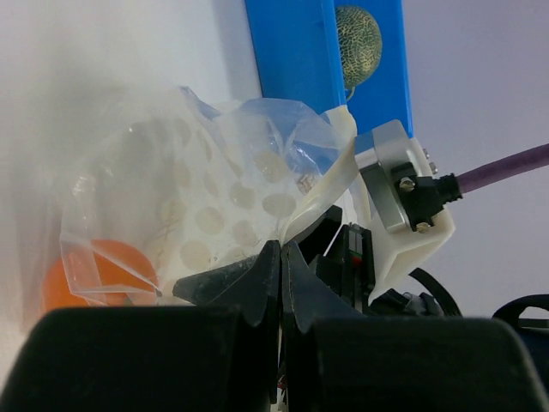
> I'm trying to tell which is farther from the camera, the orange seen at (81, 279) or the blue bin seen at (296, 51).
the blue bin
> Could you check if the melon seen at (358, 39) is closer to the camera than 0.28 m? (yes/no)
no
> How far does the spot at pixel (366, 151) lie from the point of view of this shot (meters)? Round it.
0.14 m
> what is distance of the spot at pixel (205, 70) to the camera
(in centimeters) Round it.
37 cm
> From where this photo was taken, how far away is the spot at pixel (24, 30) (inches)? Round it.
9 in
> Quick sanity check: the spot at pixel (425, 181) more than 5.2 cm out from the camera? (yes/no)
yes
